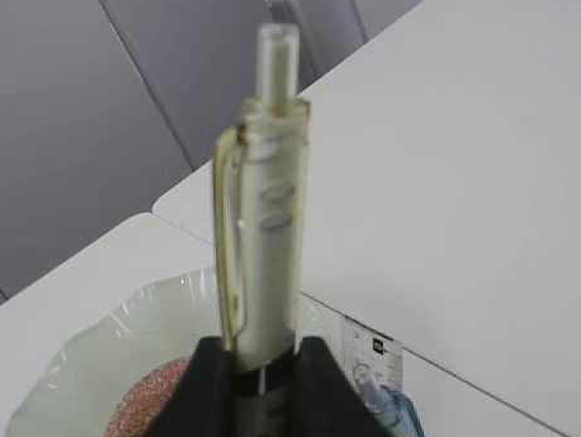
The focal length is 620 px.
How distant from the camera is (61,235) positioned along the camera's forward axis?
3.746ft

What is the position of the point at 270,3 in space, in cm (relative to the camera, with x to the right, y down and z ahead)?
(-4.5, -47.0, 137.5)

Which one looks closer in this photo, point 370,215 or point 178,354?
point 178,354

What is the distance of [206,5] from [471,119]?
2.369 ft

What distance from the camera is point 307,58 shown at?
1436 millimetres

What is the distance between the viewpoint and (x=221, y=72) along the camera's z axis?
4.058 ft

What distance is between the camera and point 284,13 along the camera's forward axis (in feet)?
4.58

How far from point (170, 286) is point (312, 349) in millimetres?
389

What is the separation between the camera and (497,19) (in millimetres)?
801

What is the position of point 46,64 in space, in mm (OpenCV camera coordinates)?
(-411, -259, 1046)

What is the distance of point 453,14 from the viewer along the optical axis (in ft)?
2.89

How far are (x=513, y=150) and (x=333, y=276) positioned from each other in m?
0.19

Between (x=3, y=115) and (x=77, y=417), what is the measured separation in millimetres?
748

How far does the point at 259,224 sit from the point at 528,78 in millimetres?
616

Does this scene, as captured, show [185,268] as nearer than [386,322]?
No

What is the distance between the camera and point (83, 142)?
3.652 feet

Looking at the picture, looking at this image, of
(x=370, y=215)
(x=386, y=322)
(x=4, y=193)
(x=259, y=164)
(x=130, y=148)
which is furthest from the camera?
(x=130, y=148)

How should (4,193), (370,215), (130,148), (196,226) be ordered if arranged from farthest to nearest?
(130,148), (4,193), (196,226), (370,215)

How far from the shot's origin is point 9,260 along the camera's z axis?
3.625 ft

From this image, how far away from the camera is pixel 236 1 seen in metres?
1.22

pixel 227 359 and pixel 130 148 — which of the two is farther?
pixel 130 148

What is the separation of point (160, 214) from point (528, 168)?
41.1cm

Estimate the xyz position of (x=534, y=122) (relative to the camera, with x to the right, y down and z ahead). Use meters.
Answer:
(0.218, -0.086, 0.576)
